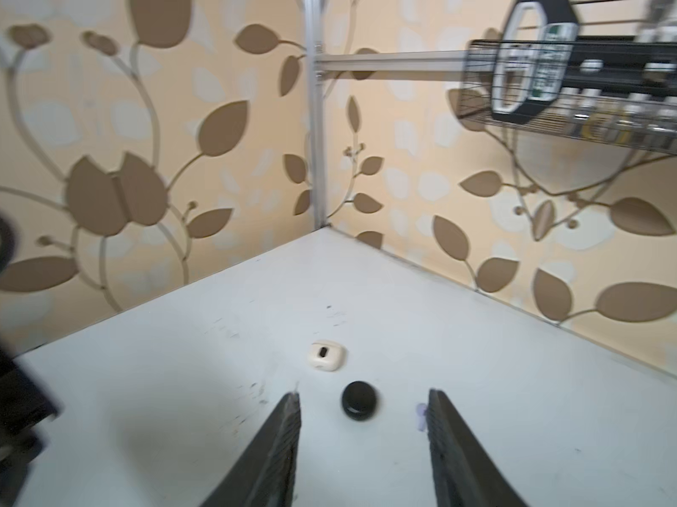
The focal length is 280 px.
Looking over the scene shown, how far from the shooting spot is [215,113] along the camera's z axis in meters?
0.633

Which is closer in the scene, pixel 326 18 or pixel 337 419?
pixel 337 419

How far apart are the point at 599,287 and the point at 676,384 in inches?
6.30

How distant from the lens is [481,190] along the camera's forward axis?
555mm

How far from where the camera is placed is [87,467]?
1.156ft

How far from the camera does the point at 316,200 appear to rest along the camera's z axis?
35.59 inches

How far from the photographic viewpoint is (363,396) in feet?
1.265

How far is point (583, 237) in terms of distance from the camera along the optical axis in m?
0.459

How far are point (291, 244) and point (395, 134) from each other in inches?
14.96

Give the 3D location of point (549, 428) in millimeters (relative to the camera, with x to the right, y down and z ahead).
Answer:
(276, 214, 353)

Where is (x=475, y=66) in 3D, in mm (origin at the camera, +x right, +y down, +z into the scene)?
(184, -235, 360)

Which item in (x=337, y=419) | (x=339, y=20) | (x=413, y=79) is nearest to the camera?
(x=337, y=419)

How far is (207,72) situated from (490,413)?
29.75 inches

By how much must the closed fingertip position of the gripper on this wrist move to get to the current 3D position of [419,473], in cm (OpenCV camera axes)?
(8.6, 18.5, 22.6)

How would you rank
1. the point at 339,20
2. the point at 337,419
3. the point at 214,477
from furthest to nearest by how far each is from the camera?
1. the point at 339,20
2. the point at 337,419
3. the point at 214,477

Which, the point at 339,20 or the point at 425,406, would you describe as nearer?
the point at 425,406

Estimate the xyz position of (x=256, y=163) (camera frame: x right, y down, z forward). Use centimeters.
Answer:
(-20.1, -21.5, 73.7)

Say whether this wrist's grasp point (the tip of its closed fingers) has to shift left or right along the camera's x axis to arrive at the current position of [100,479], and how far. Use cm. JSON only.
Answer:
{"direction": "left", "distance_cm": 26.2}

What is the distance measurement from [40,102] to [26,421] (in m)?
0.494

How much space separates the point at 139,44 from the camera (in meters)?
0.516

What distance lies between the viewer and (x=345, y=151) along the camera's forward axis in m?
0.779

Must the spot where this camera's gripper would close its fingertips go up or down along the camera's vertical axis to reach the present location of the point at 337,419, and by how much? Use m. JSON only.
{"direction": "down", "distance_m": 0.155}

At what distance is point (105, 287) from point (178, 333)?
20.7 centimetres

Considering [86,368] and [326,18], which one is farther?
[326,18]

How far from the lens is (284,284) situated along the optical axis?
0.637 meters

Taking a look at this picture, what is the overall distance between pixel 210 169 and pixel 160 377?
409 mm

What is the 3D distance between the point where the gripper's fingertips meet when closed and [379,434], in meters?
0.316
